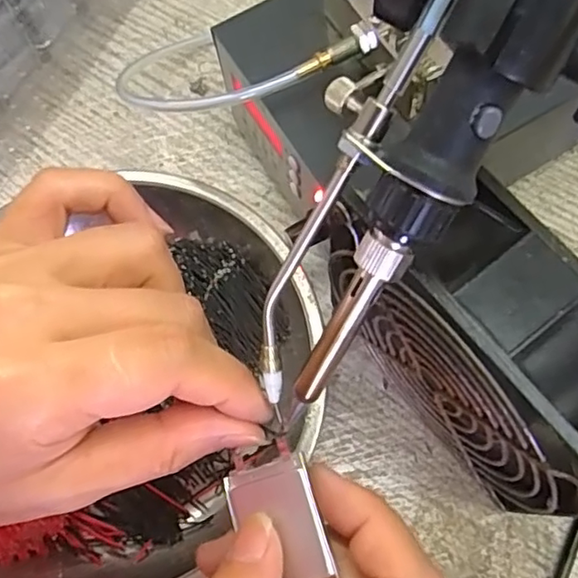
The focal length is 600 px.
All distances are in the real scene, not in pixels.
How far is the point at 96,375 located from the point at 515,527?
0.654 ft

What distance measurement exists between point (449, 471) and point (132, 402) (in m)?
0.168

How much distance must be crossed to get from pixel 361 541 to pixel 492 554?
130mm

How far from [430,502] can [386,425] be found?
3.8 cm

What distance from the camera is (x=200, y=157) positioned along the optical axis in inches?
12.91

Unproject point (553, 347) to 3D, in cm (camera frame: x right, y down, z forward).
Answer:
(7.3, 1.6, 16.2)

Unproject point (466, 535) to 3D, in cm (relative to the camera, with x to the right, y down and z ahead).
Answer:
(7.7, 10.7, 25.6)

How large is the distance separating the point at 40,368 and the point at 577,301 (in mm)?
141

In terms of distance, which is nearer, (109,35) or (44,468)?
(44,468)

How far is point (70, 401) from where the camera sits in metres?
0.145

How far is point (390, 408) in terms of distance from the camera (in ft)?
0.905

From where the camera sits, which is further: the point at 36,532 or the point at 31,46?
the point at 31,46

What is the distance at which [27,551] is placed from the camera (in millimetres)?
251

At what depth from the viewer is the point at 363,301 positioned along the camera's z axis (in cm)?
15.3

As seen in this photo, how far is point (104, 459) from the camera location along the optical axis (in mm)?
166

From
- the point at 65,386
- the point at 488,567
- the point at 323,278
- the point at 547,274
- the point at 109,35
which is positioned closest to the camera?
the point at 65,386

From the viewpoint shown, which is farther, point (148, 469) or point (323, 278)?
point (323, 278)

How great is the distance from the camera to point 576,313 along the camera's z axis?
16.3 centimetres

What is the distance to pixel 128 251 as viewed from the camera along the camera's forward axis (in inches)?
6.69

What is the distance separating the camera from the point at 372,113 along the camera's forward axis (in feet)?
0.463

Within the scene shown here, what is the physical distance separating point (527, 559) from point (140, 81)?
0.314m

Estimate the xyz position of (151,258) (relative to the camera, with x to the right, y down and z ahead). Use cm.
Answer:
(-3.9, -0.9, 17.3)

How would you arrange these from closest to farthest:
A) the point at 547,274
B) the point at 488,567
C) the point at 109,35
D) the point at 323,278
the point at 547,274
the point at 488,567
the point at 323,278
the point at 109,35
